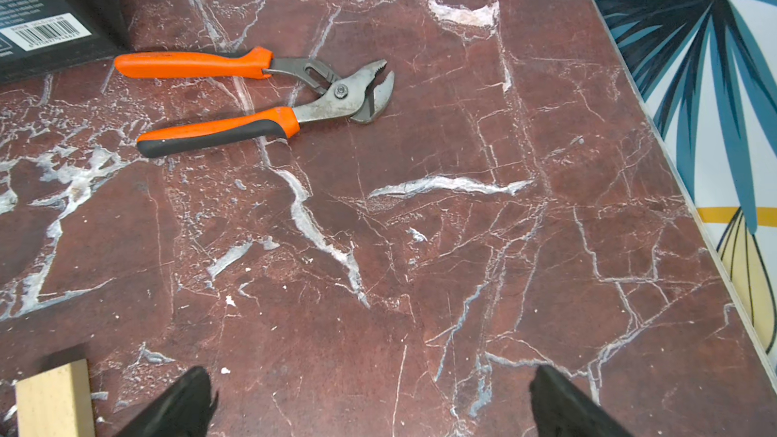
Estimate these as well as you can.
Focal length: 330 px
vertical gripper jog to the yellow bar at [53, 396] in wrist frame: down: 9.2 centimetres
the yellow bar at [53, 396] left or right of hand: left
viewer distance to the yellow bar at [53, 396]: 18.8 centimetres
